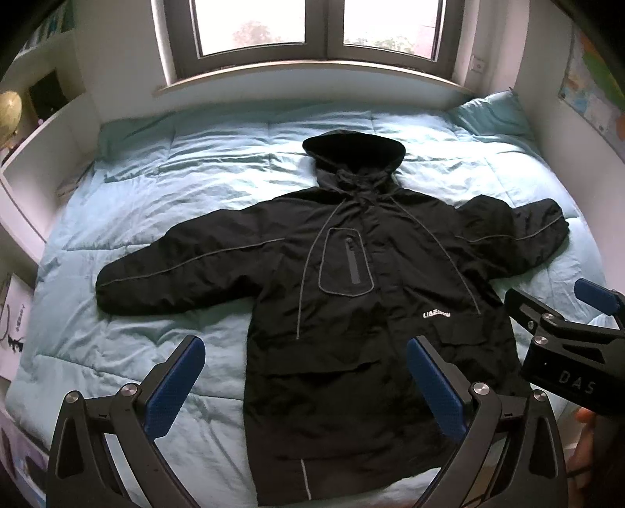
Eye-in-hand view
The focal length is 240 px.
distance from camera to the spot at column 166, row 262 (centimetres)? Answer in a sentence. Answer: The spot at column 166, row 262 sits about 43.3cm away.
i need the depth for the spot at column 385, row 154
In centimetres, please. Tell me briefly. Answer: 59.6cm from the camera.
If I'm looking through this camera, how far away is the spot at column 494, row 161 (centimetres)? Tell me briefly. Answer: Close to 59.3cm.
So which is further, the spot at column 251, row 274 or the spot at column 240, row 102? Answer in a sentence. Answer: The spot at column 240, row 102 is further away.
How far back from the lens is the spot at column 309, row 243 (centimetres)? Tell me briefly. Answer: Roughly 48.5cm.
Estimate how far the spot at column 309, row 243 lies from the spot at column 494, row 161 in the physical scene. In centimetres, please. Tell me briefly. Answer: roughly 73.1cm
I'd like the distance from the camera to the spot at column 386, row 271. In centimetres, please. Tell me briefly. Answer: 45.7cm or so.
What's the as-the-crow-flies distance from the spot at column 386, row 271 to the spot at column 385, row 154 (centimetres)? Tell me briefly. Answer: 35.6cm or so.
